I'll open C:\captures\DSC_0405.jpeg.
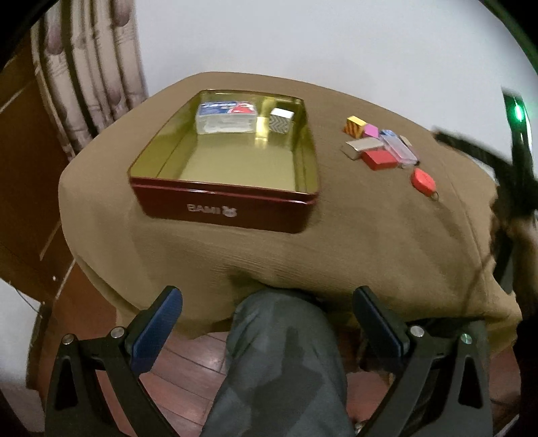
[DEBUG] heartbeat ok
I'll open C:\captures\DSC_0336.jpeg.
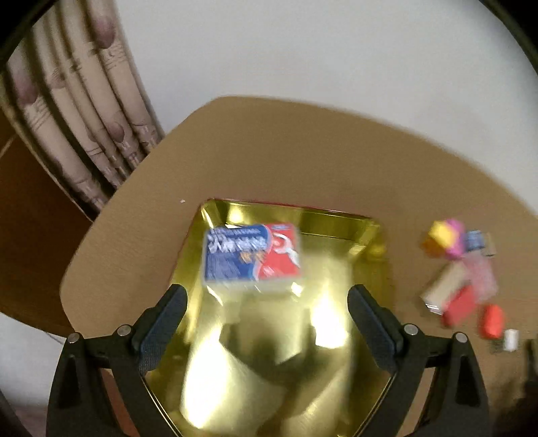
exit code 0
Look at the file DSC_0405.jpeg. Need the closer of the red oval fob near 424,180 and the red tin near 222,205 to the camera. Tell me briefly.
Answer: Pretty sure it's the red tin.
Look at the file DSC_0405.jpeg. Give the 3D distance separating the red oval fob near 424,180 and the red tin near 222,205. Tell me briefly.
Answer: Estimated: 0.312 m.
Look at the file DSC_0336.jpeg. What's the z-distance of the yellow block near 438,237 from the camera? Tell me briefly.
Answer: It's 0.192 m away.
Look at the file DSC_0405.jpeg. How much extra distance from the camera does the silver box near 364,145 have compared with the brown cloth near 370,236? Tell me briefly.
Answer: 0.078 m, approximately.
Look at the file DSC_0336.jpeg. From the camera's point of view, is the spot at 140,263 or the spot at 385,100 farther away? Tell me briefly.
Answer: Looks like the spot at 385,100.
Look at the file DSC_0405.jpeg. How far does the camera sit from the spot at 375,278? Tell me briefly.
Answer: It's 0.184 m away.
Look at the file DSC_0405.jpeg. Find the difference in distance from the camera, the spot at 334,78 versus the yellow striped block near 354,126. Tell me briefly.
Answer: The spot at 334,78 sits 0.159 m further back.
